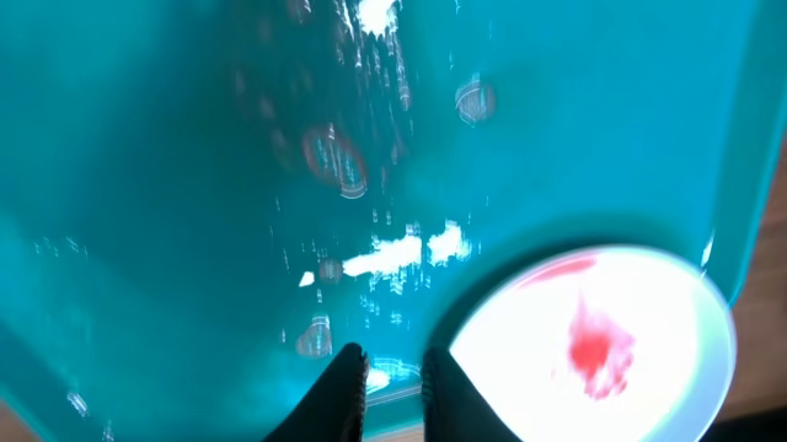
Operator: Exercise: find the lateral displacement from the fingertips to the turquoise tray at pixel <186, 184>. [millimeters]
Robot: 94mm to the left
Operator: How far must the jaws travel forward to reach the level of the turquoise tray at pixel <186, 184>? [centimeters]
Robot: 9.7cm
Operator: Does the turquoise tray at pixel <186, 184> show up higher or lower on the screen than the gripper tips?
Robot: higher
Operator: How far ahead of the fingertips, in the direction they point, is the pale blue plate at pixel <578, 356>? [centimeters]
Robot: 12.2cm
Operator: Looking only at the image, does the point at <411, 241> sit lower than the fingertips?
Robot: no
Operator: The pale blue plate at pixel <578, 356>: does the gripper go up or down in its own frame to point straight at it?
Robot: down
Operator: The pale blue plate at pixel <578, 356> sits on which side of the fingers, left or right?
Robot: right
